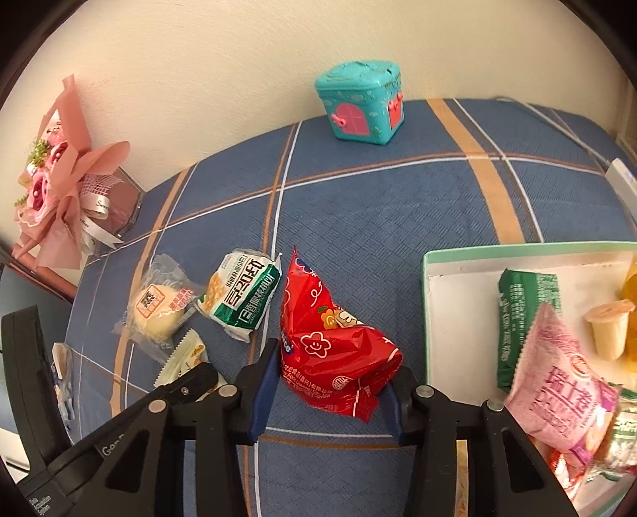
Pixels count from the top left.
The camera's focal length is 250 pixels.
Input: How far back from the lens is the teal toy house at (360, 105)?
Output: 19.4cm
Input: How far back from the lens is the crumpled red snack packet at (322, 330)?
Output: 10.4cm
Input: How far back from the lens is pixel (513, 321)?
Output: 10.9cm
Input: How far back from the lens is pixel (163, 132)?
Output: 29.9cm
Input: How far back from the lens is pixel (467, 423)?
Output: 6.2cm
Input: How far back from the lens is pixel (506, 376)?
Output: 10.4cm
